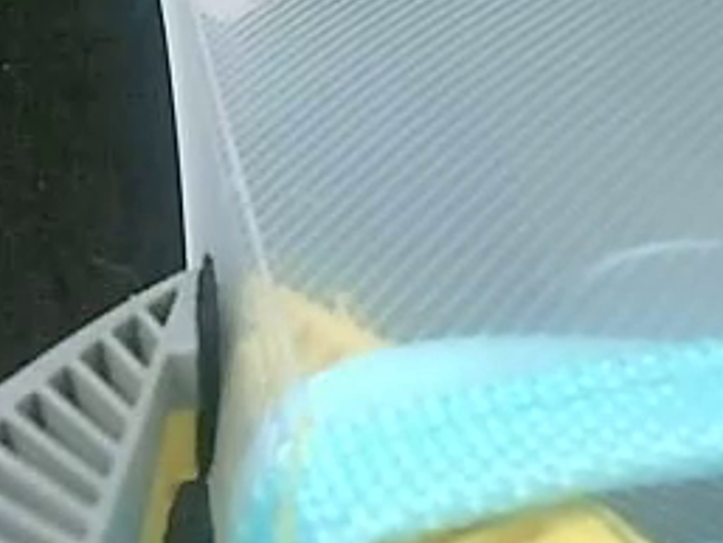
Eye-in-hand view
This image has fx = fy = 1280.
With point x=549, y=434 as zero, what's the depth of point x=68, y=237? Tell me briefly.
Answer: 16.6 centimeters farther.
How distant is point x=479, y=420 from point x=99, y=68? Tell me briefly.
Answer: It comes to 18.9 centimeters.
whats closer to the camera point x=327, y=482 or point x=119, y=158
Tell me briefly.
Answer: Point x=327, y=482 is closest.
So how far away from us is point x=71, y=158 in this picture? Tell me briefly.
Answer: Maybe 26.8 centimeters.
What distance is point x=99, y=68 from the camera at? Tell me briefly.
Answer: Close to 27.0 centimeters.
